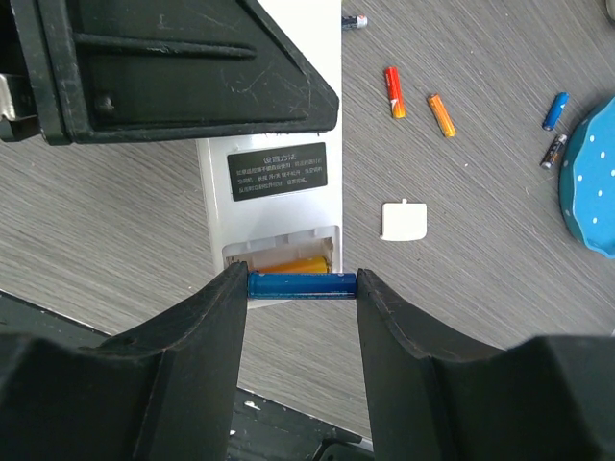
The blue battery at (303, 284) vs the point at (356, 411): is the first one farther from the camera? Write 1 for yes and 0 for no. Answer: 0
The orange battery at (293, 264) vs the point at (156, 429): is the first one farther from the camera? Write 1 for yes and 0 for no. Answer: 1
The point at (377, 310) vs the point at (506, 85): is the first one farther from the camera? Write 1 for yes and 0 for no. Answer: 0
The point at (454, 271) vs the point at (233, 130): is the first one farther from the camera? Write 1 for yes and 0 for no. Answer: 1
Estimate the distance from the camera to the point at (436, 50). Answer: It's 343 mm away.
Distance from the point at (356, 411) to the blue battery at (303, 284)? Answer: Close to 283 mm.
Can you measure the orange battery at (293, 264) to the point at (506, 85)? Answer: approx 347 mm
